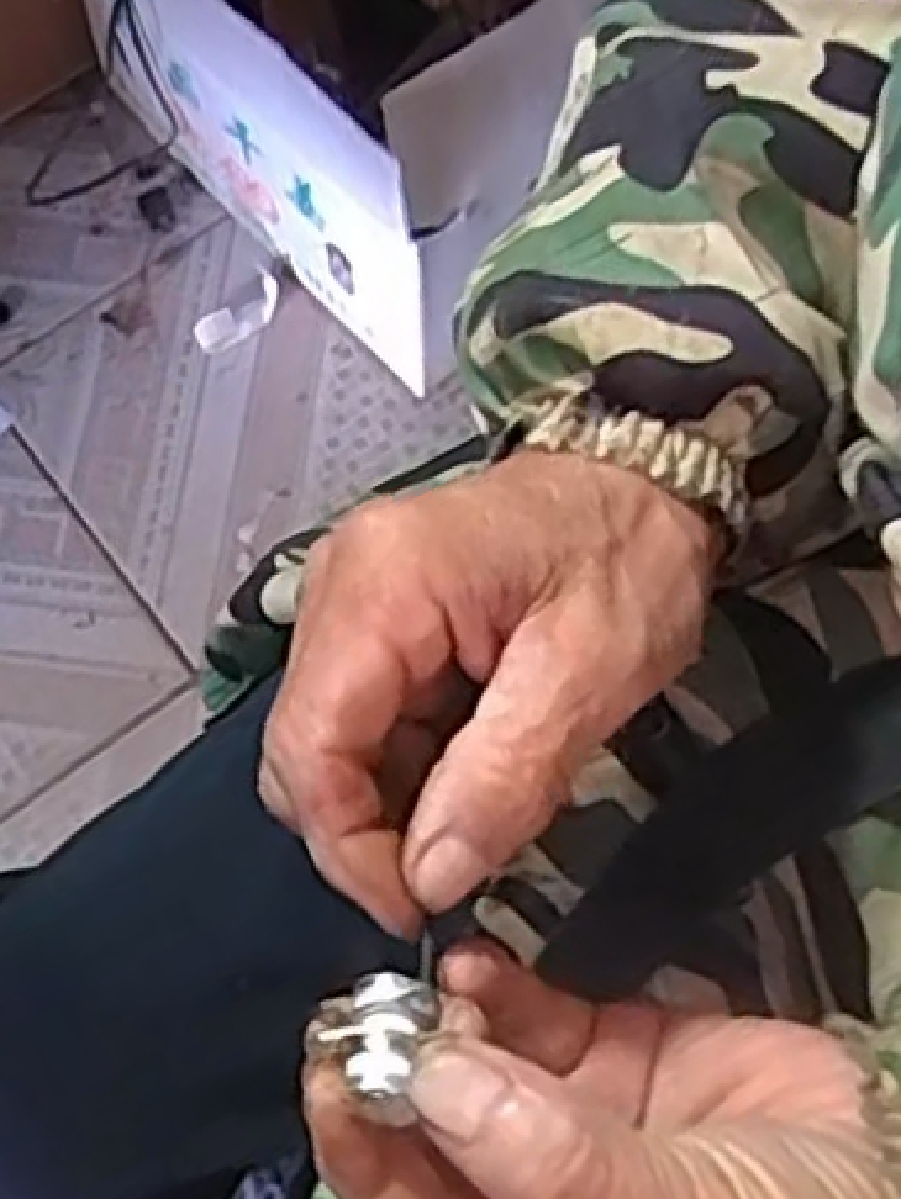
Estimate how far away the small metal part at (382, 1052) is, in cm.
29.3
